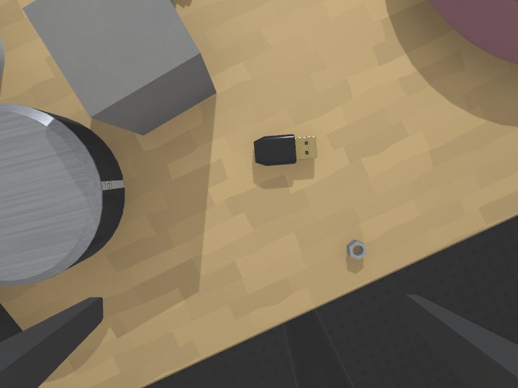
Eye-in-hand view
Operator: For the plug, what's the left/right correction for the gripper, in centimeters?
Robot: 1.7 cm right.
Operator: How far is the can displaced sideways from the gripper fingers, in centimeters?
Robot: 9.1 cm left.
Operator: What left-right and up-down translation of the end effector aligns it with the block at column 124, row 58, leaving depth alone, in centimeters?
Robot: 4.8 cm left, 9.1 cm up.
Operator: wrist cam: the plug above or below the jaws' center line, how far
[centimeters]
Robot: 6.1 cm up.
